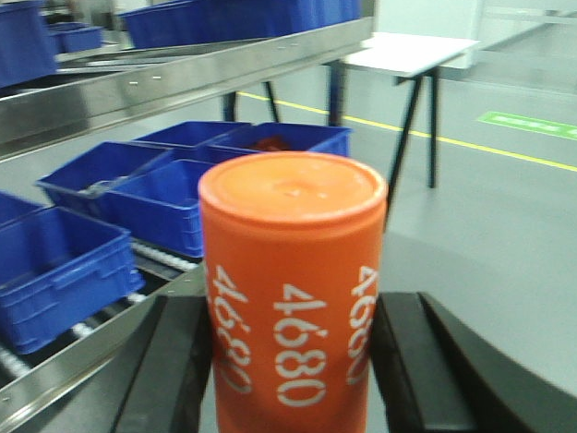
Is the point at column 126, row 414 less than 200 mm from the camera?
Yes
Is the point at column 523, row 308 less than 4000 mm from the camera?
Yes
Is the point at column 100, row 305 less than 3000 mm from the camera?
Yes
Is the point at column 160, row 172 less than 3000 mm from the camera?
Yes
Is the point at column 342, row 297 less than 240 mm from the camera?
Yes
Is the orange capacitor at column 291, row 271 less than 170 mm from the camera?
Yes
